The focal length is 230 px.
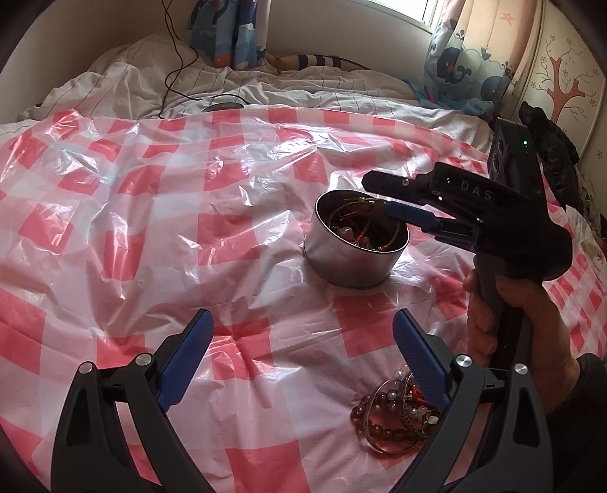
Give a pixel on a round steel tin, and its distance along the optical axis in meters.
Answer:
(353, 262), 0.196 meters

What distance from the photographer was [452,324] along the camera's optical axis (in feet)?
0.644

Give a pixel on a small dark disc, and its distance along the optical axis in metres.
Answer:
(224,106), 0.440 metres

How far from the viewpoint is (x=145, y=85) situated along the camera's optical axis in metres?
0.387

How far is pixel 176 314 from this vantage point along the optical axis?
16.5cm

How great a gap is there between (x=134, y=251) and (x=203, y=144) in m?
0.231

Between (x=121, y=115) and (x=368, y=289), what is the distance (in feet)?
1.989

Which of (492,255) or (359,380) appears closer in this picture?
(492,255)

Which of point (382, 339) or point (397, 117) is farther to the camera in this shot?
point (397, 117)

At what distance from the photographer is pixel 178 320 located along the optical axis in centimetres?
16.5

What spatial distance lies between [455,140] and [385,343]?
2.148 ft

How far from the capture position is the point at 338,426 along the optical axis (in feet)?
0.442

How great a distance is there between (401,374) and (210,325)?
0.157m

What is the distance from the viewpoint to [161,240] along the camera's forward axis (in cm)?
18.7

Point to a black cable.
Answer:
(178, 57)

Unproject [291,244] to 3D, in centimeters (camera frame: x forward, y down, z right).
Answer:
(23.5, -0.3, -1.1)

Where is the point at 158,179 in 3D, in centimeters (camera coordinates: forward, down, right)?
(23.9, -8.3, -17.5)

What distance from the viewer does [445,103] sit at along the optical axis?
88.2 centimetres

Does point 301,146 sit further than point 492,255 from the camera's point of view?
Yes

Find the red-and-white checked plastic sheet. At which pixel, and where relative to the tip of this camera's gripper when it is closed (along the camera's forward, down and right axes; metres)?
(152, 235), offset (0.058, -0.046, -0.141)

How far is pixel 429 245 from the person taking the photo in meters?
0.265
